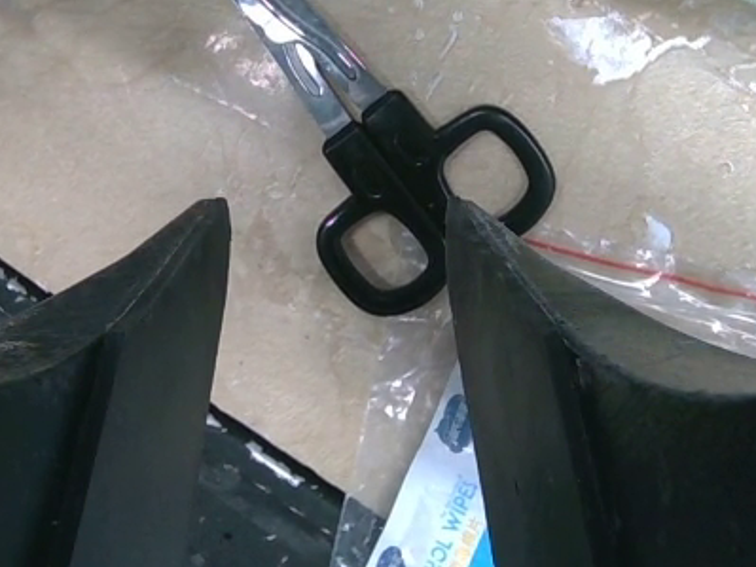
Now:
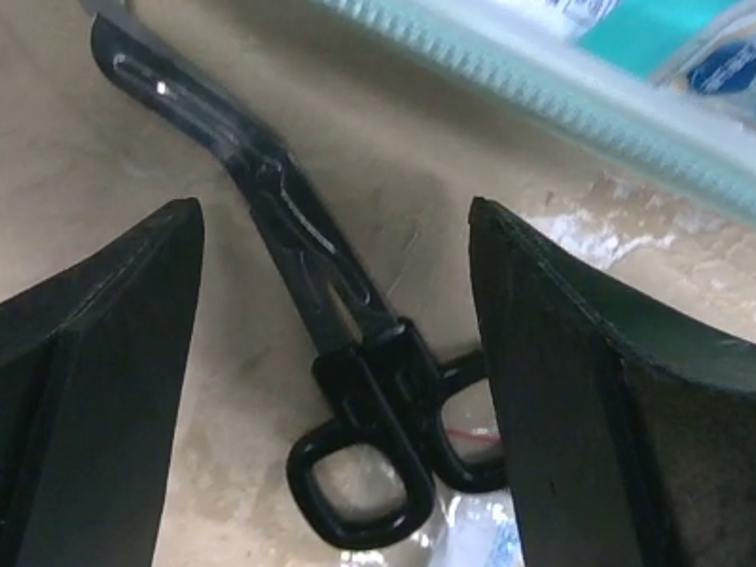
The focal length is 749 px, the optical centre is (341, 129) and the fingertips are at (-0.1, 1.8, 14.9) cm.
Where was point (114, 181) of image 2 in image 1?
out of view
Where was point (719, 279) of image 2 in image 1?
out of view
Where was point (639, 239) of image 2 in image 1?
[672, 41]
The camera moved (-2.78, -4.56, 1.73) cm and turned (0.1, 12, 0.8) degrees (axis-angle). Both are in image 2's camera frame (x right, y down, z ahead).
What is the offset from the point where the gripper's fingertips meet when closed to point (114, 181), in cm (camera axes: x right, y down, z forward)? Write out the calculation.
Same point in image 1: out of view, so can't triangulate
Depth by eye ≈ 16.5 cm
Right of the camera = (x − centre x) × depth ÷ focal length = (114 − 341) × 16.5 ÷ 749 = -5.0 cm
Down from the camera = (y − centre y) × depth ÷ focal length = (181 − 129) × 16.5 ÷ 749 = 1.1 cm
Offset = (right, down, depth) − fingertips = (-5.0, 1.1, 16.5) − (-0.1, 1.8, 14.9) = (-4.9, -0.7, 1.6) cm
Would the fingertips close on that exact spot? maybe
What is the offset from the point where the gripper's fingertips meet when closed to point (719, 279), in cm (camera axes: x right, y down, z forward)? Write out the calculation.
Same point in image 1: out of view, so can't triangulate
Depth by eye ≈ 16.8 cm
Right of the camera = (x − centre x) × depth ÷ focal length = (719 − 341) × 16.8 ÷ 749 = 8.5 cm
Down from the camera = (y − centre y) × depth ÷ focal length = (279 − 129) × 16.8 ÷ 749 = 3.4 cm
Offset = (right, down, depth) − fingertips = (8.5, 3.4, 16.8) − (-0.1, 1.8, 14.9) = (8.6, 1.6, 1.9) cm
Would the fingertips close on that exact spot? no
